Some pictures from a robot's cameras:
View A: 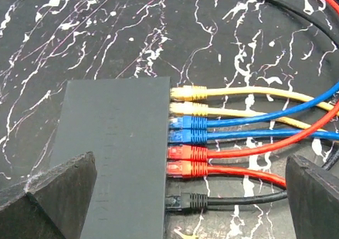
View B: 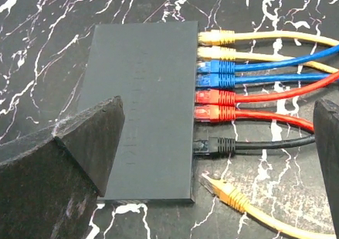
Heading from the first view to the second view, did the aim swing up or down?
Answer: down
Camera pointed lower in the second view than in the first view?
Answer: yes
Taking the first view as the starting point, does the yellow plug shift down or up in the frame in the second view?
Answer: up
